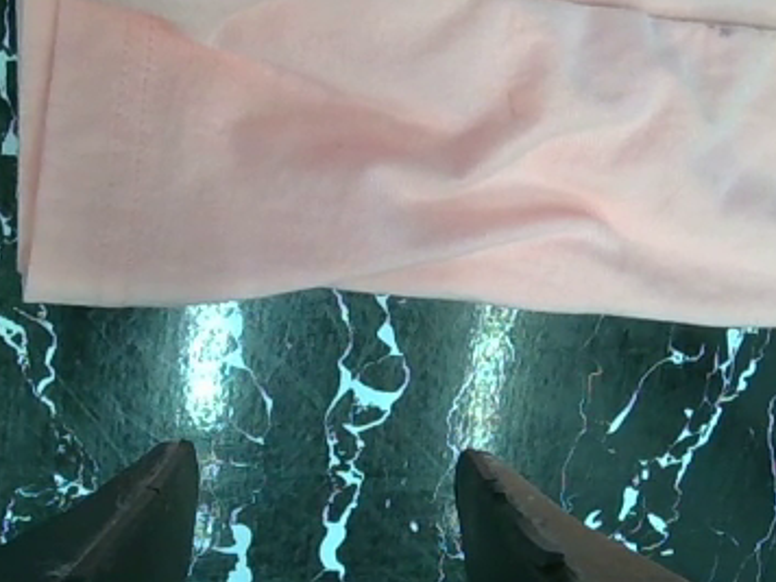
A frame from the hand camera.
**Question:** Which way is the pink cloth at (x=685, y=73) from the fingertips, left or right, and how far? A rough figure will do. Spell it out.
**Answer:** Right by eleven centimetres.

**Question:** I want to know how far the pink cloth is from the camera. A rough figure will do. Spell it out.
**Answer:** Twenty-eight centimetres.

